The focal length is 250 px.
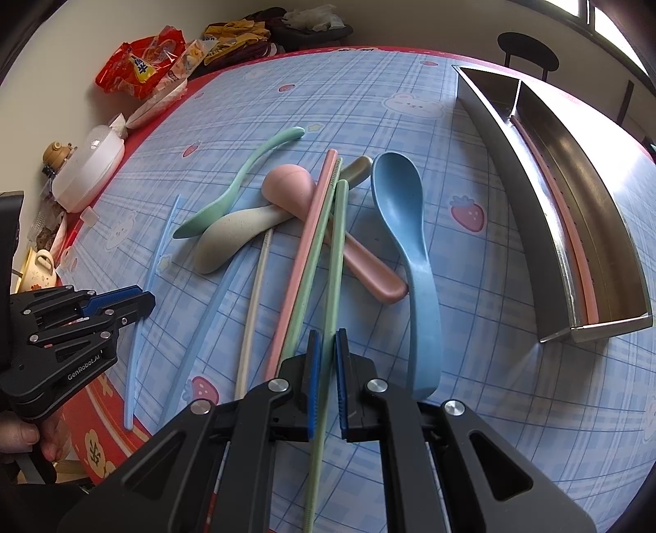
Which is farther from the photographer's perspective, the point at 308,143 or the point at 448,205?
the point at 308,143

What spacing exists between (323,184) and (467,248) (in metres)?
0.10

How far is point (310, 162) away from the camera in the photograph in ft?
0.65

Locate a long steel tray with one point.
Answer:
[545,230]

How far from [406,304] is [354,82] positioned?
29.9cm

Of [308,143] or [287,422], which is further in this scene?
[308,143]

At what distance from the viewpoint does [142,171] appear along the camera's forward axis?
29.5 cm

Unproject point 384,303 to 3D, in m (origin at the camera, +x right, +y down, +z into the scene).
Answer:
(0.030, 0.016, 0.126)

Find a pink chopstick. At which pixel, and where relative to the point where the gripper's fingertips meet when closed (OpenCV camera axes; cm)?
(301, 254), offset (-1.6, -4.7, 1.6)

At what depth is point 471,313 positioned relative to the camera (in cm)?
12.2

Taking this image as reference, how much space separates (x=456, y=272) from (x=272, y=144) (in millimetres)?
191

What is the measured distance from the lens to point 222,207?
0.582 feet

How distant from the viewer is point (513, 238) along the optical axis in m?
0.13

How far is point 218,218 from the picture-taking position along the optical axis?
0.578 feet

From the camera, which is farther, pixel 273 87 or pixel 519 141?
pixel 273 87

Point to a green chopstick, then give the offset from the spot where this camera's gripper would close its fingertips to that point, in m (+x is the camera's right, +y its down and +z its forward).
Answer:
(334,254), offset (0.003, -0.046, 0.012)

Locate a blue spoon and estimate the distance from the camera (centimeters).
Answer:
[402,222], 14.2 centimeters

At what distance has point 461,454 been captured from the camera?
43 millimetres

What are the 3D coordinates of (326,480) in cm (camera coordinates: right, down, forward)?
(0.0, 11.0, 10.0)

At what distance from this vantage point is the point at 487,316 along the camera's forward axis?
4.68 inches

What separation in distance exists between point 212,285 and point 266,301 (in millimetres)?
48
